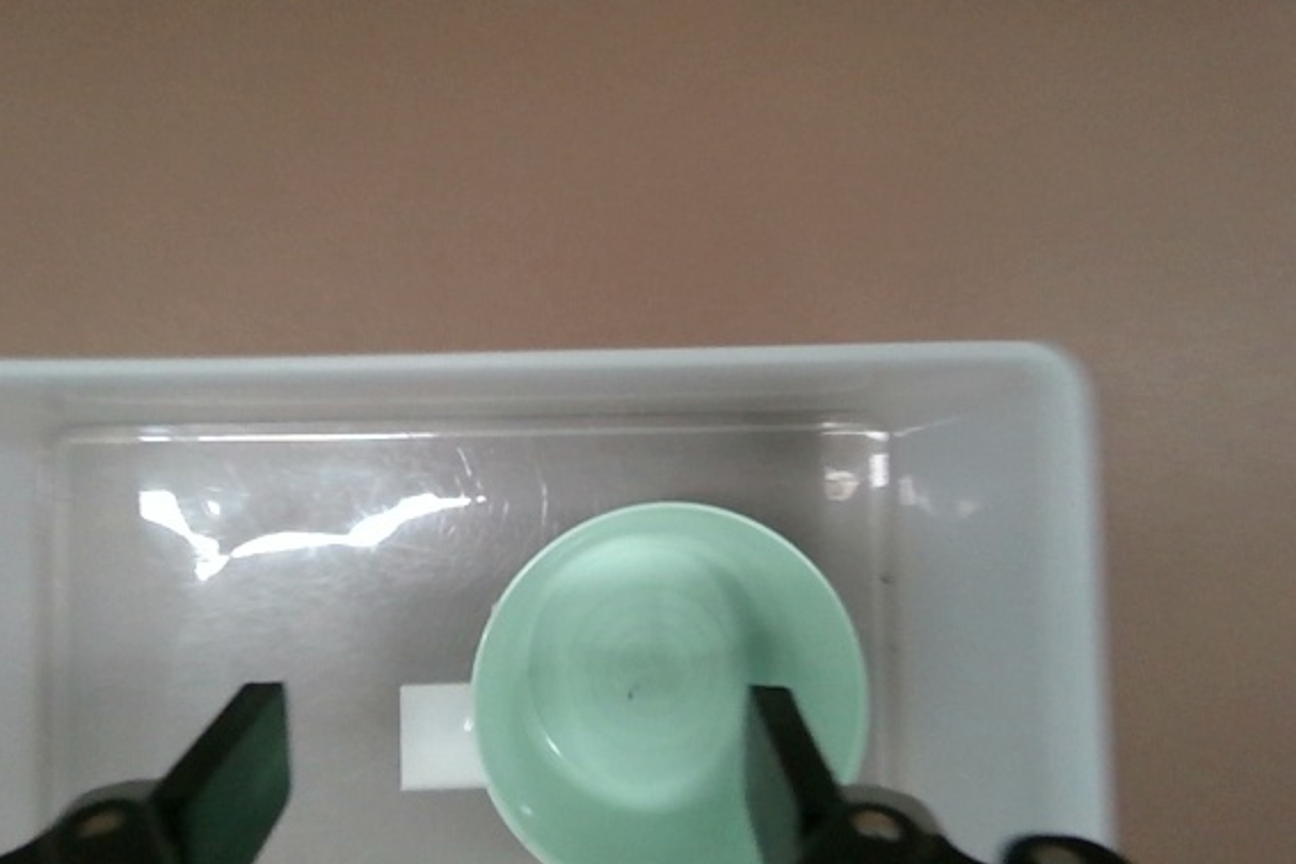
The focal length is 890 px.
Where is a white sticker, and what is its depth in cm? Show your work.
Location: (435, 739)
Edges: (443, 684), (443, 789)
Size in pixels = 789 − 684 = 105 px
Physical size ≈ 3.6 cm
Distance from the camera = focal length × physical size / size in pixels = 890 × 3.6 / 105 = 30.5 cm
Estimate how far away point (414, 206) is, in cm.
31.9
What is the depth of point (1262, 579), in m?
0.324
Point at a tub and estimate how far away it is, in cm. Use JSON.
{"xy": [1068, 542], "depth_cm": 22.2}
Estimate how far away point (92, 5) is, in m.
0.319
